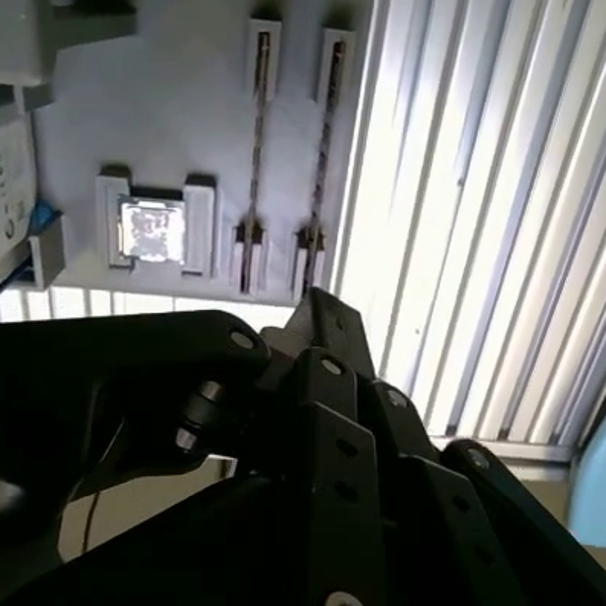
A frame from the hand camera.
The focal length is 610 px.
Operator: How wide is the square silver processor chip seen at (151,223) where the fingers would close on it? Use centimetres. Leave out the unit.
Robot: 3.7
